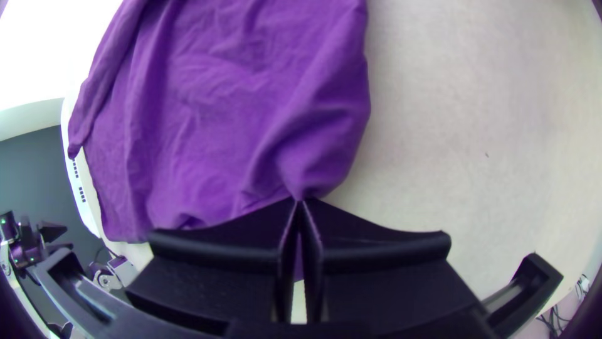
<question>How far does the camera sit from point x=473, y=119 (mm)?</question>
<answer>95mm.</answer>
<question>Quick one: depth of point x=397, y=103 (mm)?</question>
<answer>110mm.</answer>
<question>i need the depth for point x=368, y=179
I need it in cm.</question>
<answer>12cm.</answer>
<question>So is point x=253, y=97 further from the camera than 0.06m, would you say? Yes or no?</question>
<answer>Yes.</answer>
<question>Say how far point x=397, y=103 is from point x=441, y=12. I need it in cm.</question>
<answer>7cm.</answer>
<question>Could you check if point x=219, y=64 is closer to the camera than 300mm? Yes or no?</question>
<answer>Yes.</answer>
